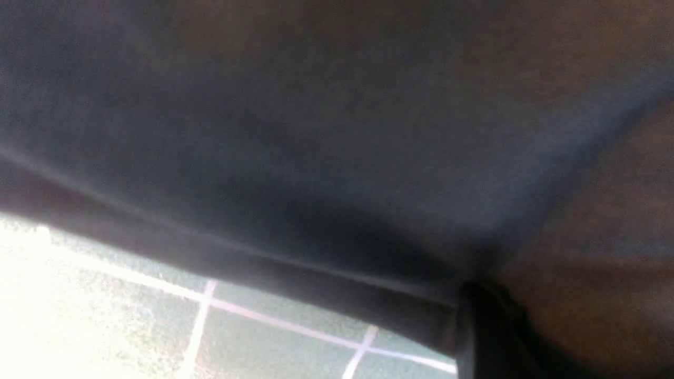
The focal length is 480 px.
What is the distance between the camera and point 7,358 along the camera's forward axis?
0.151m

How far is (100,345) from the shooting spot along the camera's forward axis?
0.146 metres

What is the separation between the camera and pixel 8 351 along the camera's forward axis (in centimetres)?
15.0

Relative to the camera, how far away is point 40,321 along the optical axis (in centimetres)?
14.3

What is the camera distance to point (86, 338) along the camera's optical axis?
0.476 ft

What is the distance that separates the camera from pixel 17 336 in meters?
0.147

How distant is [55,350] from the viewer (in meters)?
0.148

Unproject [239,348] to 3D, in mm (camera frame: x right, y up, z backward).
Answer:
(-32, -45, -143)

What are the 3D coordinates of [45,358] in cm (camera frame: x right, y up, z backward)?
(-9.4, -5.0, -15.0)

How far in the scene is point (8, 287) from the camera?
13.8 cm

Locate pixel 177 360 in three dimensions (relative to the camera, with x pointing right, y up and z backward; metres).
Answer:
(-0.052, -0.050, -0.147)

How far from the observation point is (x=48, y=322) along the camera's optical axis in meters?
0.143
